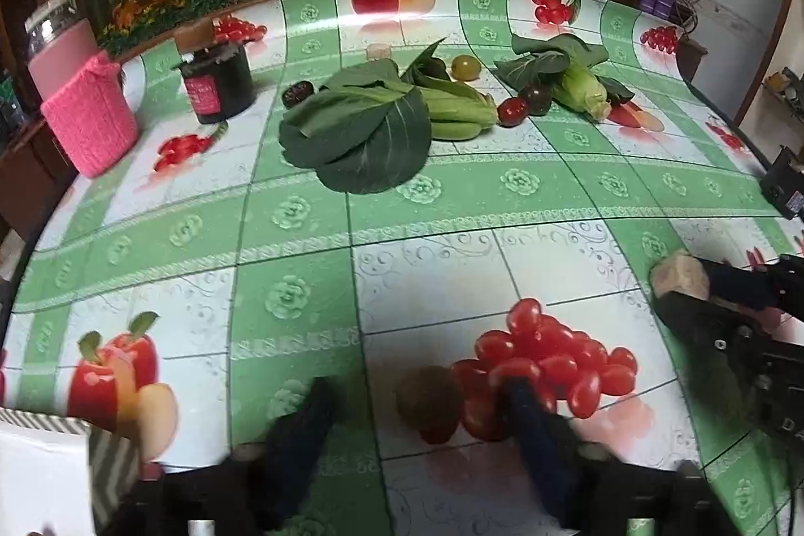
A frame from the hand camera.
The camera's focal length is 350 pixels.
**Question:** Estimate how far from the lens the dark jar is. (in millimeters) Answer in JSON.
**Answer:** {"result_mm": 195}

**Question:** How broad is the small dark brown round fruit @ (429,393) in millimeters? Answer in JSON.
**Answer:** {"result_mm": 25}

